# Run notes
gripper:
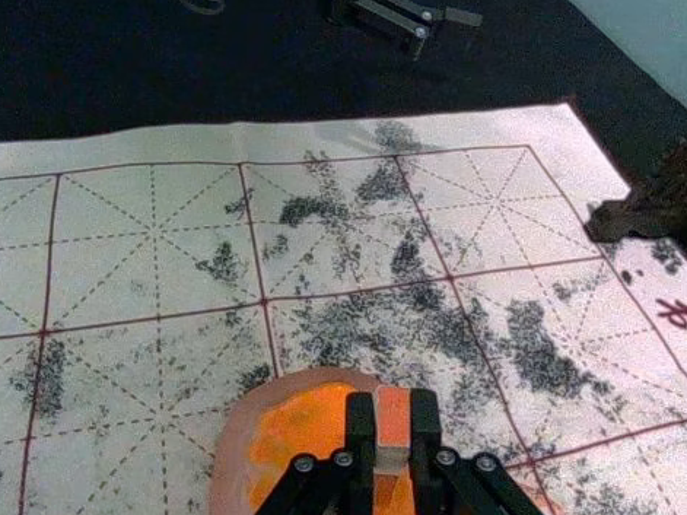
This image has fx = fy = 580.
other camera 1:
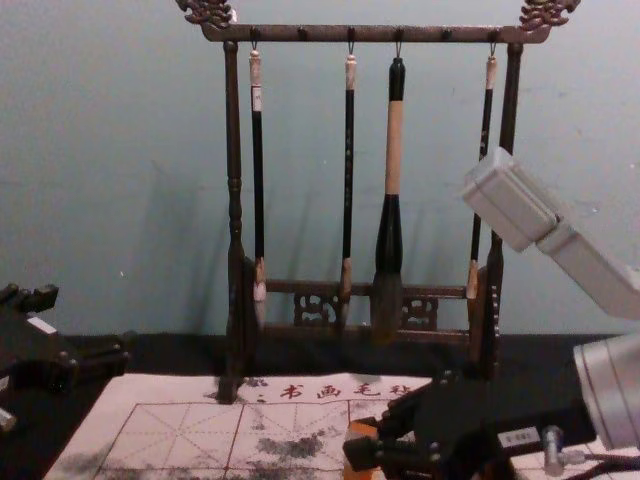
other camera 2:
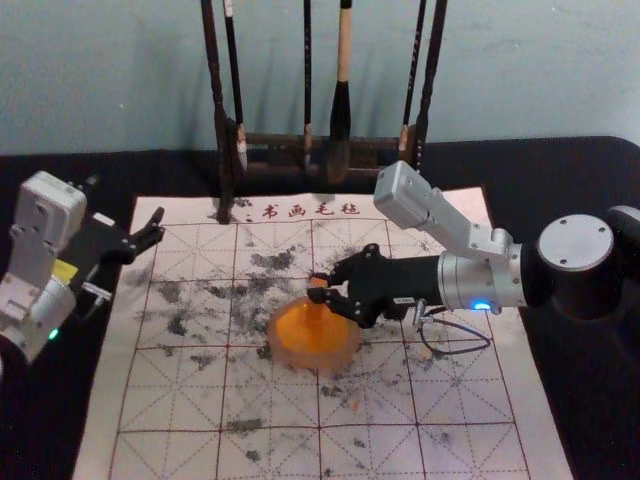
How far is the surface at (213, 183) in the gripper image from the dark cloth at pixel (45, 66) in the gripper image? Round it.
16cm
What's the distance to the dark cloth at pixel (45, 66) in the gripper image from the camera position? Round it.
38cm
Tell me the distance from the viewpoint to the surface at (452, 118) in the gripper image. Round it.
40cm
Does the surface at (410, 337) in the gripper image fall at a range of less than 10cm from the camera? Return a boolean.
false
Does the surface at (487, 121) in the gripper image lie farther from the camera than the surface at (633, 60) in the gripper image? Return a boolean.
false
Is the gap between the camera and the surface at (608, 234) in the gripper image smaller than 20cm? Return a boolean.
false
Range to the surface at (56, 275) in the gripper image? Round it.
28cm
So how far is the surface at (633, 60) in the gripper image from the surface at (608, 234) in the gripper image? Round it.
24cm
